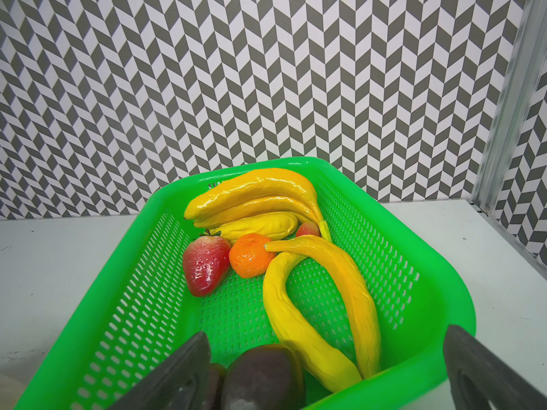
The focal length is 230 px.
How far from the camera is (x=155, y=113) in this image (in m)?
0.487

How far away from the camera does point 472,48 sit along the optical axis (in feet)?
1.030

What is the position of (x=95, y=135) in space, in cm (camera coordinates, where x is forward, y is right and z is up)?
(53.5, -34.3, 12.6)

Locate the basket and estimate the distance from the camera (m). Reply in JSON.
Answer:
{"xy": [137, 312], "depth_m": 0.220}

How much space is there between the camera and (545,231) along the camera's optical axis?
10.59 inches

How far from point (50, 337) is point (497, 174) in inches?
27.17

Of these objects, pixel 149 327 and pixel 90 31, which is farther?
pixel 90 31

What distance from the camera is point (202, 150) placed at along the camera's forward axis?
1.634 ft

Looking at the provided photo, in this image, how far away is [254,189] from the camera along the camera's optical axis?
32.4 cm

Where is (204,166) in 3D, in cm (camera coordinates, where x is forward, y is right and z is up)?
(51.3, -13.5, 7.3)

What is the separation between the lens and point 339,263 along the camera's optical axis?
0.250m

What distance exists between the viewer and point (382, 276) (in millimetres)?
209

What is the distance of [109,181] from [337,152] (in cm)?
49.7

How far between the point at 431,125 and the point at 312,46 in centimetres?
24.1

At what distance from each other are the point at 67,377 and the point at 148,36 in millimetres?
451

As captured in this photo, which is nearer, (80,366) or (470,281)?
(80,366)

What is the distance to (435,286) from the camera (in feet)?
0.483
